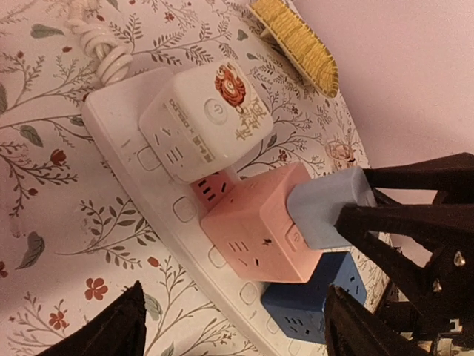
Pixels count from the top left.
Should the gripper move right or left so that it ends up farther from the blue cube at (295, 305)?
Left.

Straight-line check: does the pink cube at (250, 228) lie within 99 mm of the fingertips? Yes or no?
Yes.

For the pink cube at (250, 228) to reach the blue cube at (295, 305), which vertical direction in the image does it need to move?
Down.

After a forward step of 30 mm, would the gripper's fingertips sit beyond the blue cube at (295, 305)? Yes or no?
No.

